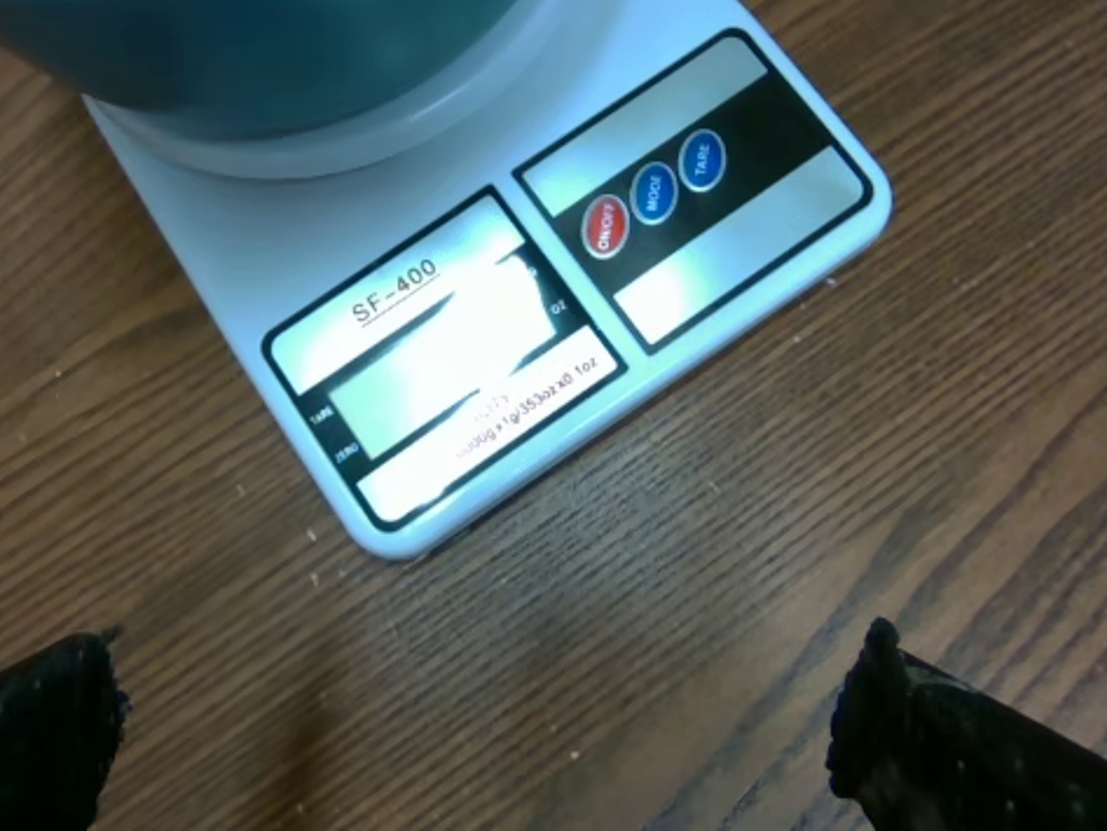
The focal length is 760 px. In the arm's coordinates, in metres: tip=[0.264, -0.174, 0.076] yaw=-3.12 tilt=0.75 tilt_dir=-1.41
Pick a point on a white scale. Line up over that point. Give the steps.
White scale: pixel (466, 291)
Spot straight below the gripper: (531, 661)
Error right in the image ≈ -0.013 m
Error up in the image ≈ 0.083 m
Image right, in the arm's axes = (cos(yaw), sin(yaw)) = (cos(-3.12), sin(-3.12)) = (-1.000, -0.022)
Image up, in the arm's axes = (-sin(yaw), cos(yaw)) = (0.022, -1.000)
Move = error right * image right + error up * image up = -0.013 * (-1.000, -0.022) + 0.083 * (0.022, -1.000) = (0.015, -0.083) m
New position = tip + move = (0.264, -0.174) + (0.015, -0.083) = (0.279, -0.257) m
Length of the move = sqrt(0.015^2 + (-0.083)^2) = 0.084 m
Lined up before the move (within 0.02 m)? 0.084 >= 0.02, so no
